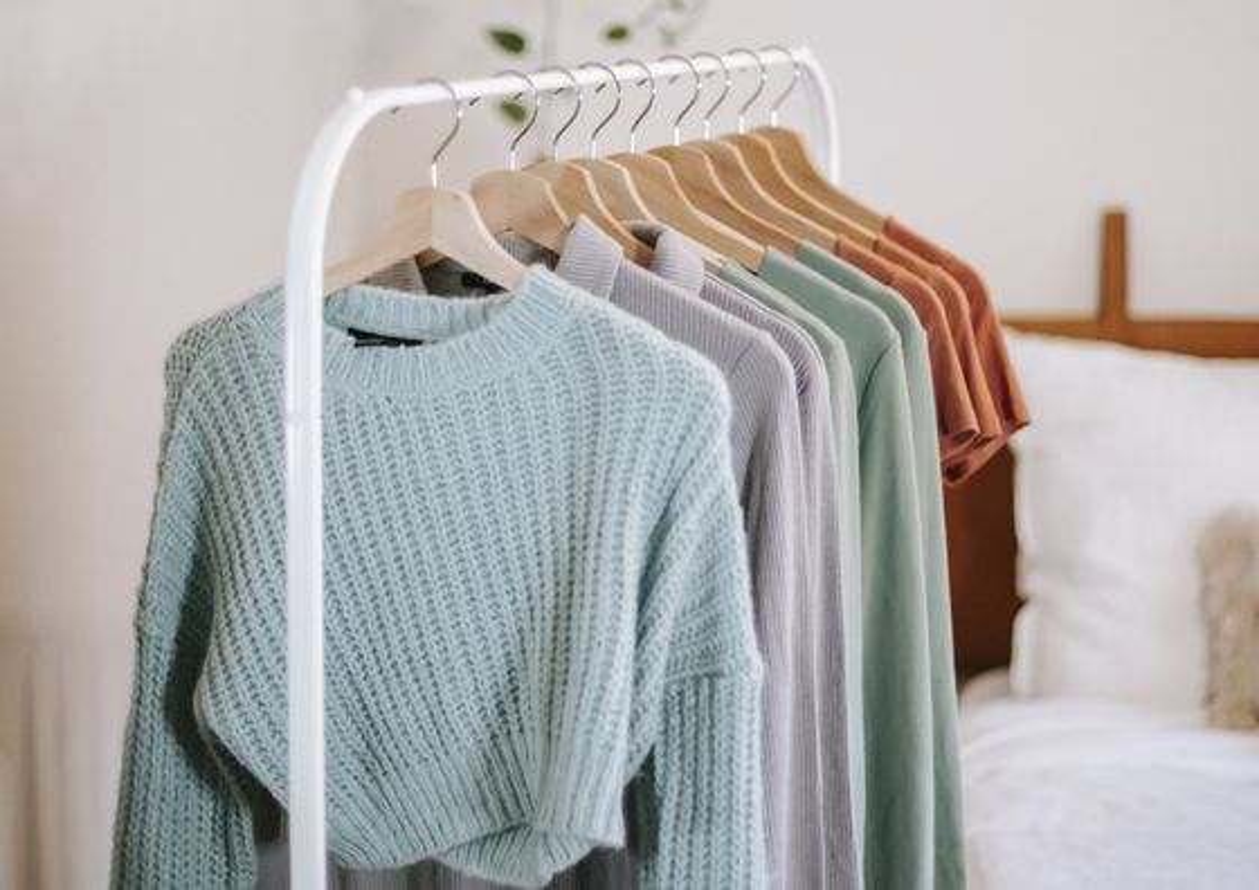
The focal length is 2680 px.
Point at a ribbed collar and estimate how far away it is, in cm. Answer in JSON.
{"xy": [437, 324], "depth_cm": 197.7}
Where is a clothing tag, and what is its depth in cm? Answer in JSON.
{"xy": [383, 340], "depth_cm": 205.6}
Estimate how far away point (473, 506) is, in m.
1.928
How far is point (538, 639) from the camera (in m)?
1.928
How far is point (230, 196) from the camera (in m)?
2.920
